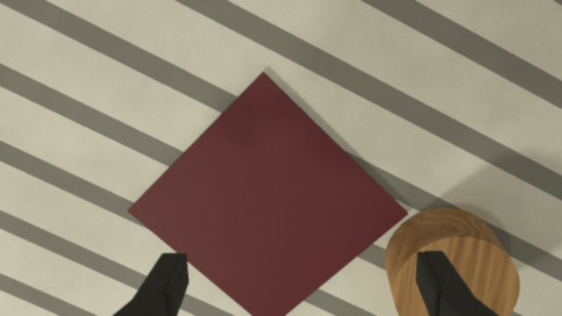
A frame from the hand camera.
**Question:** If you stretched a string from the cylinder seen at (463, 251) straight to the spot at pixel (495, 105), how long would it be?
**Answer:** Around 0.067m.

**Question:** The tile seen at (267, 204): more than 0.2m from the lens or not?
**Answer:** Yep.

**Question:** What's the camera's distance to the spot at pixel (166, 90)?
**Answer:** Around 0.245m.

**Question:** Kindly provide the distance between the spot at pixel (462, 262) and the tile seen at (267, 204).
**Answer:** Around 0.093m.

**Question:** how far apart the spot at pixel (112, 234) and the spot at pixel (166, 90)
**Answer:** Around 0.083m.

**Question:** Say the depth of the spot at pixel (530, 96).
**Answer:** Around 0.238m.

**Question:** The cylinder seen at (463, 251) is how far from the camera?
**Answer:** Around 0.233m.

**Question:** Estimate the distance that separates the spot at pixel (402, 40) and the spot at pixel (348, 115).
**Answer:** Around 0.041m.

